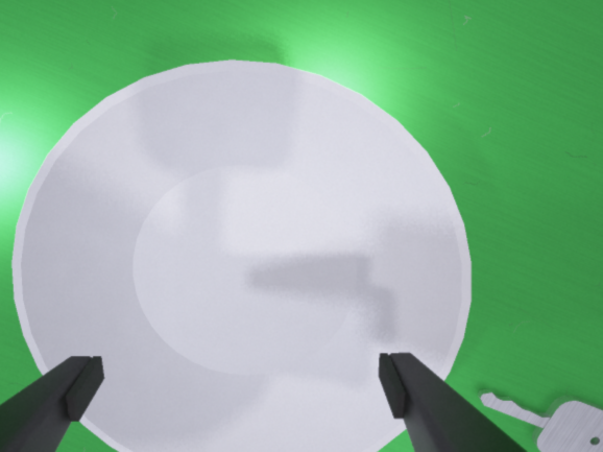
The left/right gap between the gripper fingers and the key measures 12.5 cm to the right.
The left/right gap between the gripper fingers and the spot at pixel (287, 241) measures 1.4 cm to the right.
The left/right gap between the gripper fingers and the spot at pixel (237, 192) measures 0.4 cm to the left.
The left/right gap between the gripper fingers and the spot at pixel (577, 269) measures 12.5 cm to the right.
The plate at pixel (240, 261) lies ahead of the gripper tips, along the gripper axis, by 4.9 cm.
